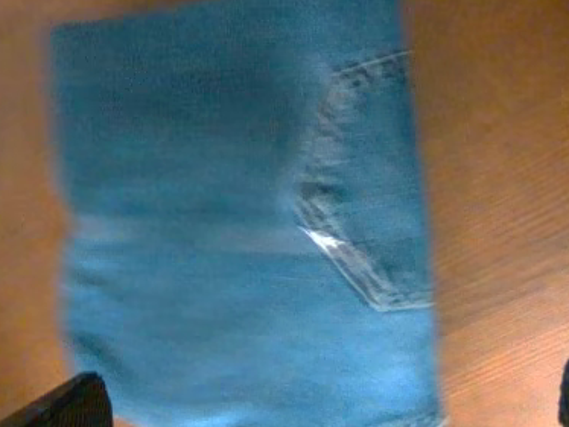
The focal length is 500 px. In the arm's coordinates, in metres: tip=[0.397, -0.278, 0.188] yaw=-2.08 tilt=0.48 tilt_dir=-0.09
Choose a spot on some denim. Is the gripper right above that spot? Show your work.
Denim: pixel (248, 278)
Spot straight below the gripper: (381, 286)
Error right in the image ~ -0.070 m
Error up in the image ~ 0.003 m
Image right, in the arm's axes = (cos(yaw), sin(yaw)) = (cos(-2.08), sin(-2.08)) = (-0.487, -0.873)
Image up, in the arm's axes = (-sin(yaw), cos(yaw)) = (0.873, -0.487)
Move = error right * image right + error up * image up = -0.070 * (-0.487, -0.873) + 0.003 * (0.873, -0.487) = (0.037, 0.060) m
Target = tip + move = (0.397, -0.278) + (0.037, 0.060) = (0.434, -0.218) m
Length of the move = sqrt(0.037**2 + 0.060**2) = 0.070 m
Lined up (within 0.02 m)? 0.070 >= 0.02, so no
